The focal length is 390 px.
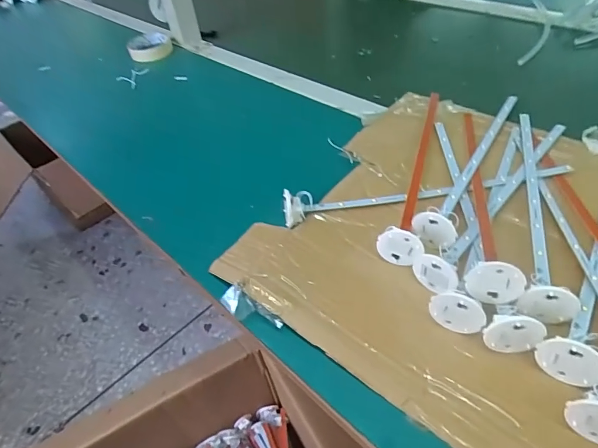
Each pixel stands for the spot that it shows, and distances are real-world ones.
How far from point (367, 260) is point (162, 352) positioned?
995 mm

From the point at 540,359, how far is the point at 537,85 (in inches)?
17.86

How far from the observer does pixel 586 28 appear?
670 mm

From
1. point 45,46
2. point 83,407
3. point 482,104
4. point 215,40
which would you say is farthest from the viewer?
point 45,46

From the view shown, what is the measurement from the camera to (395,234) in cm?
32.7

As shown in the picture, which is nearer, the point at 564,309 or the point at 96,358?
the point at 564,309

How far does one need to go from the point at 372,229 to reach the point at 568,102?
36.5 centimetres

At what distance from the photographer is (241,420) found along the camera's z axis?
83.1 centimetres

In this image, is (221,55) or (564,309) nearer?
(564,309)

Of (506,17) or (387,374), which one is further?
(506,17)

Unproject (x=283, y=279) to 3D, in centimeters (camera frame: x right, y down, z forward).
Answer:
(-1.3, 4.8, 33.6)

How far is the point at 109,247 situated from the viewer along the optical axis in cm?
147.9

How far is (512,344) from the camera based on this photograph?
0.279 m

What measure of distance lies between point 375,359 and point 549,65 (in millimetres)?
566

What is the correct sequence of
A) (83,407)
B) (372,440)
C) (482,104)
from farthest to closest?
1. (83,407)
2. (482,104)
3. (372,440)

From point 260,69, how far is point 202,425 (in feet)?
2.302

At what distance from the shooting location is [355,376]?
0.283 m

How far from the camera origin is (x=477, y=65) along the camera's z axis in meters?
0.618

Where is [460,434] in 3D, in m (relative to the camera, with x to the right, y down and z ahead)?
(0.105, 0.138, 0.258)

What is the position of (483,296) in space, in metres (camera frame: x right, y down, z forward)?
(0.136, 0.054, 0.292)

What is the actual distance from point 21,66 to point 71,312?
77.8 cm

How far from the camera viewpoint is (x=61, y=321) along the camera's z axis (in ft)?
4.180

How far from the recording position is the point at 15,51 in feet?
3.762
